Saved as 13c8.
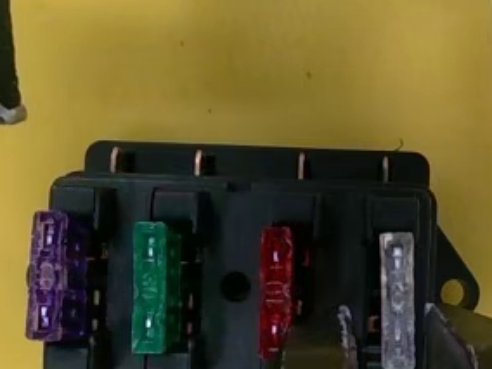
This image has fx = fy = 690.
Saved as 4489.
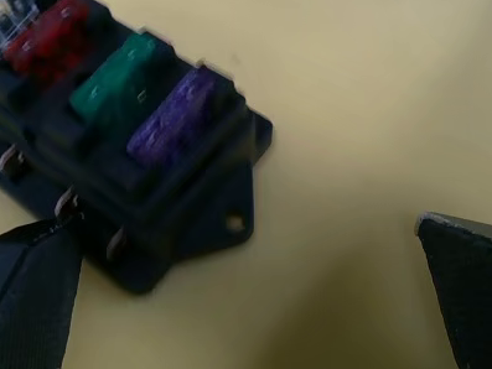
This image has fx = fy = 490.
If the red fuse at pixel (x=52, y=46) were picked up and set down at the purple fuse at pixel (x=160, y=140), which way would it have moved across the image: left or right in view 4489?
Right.

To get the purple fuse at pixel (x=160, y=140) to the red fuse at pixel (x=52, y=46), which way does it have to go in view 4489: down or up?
Up.

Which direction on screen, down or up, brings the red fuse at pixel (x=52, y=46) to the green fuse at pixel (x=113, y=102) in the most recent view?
Down.

